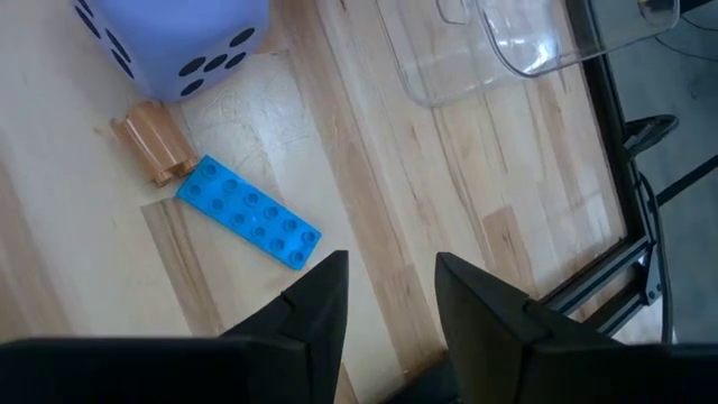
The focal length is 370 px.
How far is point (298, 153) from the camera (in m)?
0.275
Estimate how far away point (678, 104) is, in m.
2.276
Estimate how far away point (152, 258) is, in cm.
22.7
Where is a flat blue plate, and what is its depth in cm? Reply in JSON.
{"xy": [248, 213], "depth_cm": 24.5}
